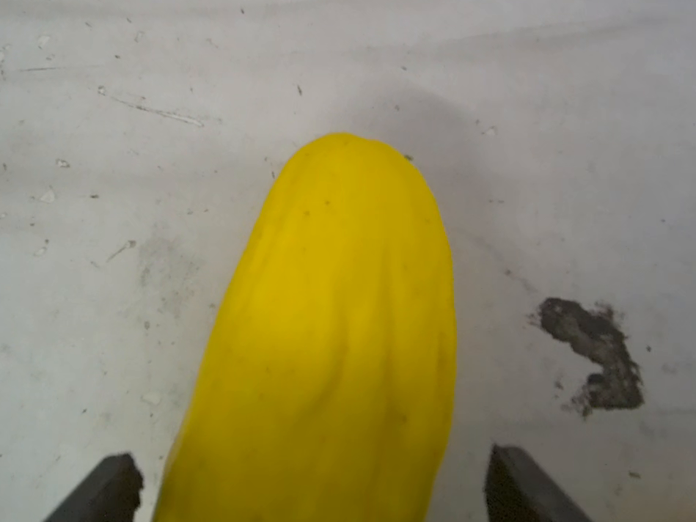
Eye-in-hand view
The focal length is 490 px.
**Question:** Say the depth of the spot at (229, 435).
**Answer:** approximately 0.091 meters

**Question:** Can you see whether the spot at (602, 232) or the yellow mango at (320, 377) is farther from the camera?
**Answer:** the spot at (602, 232)

**Question:** depth of the spot at (490, 229)
**Answer:** approximately 0.147 meters

**Question:** Not the pixel distance, the real one: how far is the yellow mango at (320, 377) from the spot at (229, 435)?
**Answer:** approximately 0.019 meters

**Question:** Say the depth of the spot at (57, 182).
**Answer:** approximately 0.149 meters

**Question:** Find the distance between the spot at (258, 17) and the camera.
**Answer:** approximately 0.157 meters

**Question:** depth of the spot at (235, 194)
**Answer:** approximately 0.148 meters

